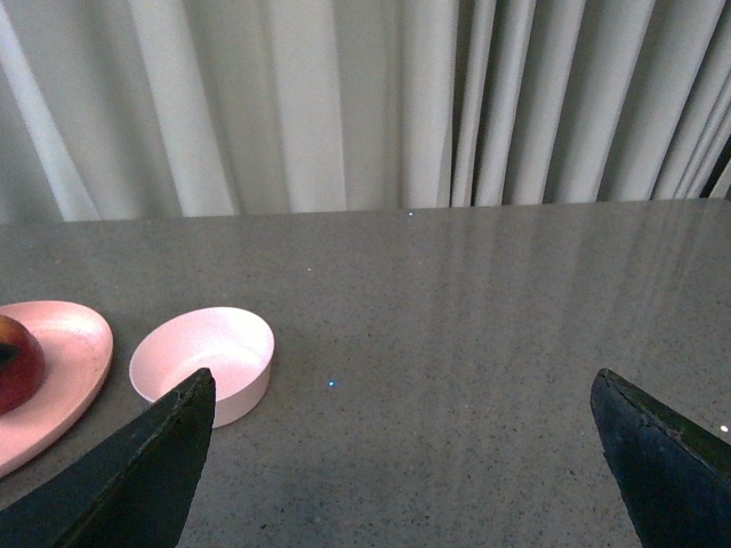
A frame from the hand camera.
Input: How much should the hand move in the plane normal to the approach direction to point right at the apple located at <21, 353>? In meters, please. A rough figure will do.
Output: 0.30 meters left, 0.17 meters down
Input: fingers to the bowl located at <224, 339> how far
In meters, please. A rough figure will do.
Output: ~0.37 meters
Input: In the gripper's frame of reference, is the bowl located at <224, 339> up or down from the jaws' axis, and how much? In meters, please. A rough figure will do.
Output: 0.20 meters down
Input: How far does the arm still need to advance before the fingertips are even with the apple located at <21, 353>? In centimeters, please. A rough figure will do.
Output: ~22 centimeters
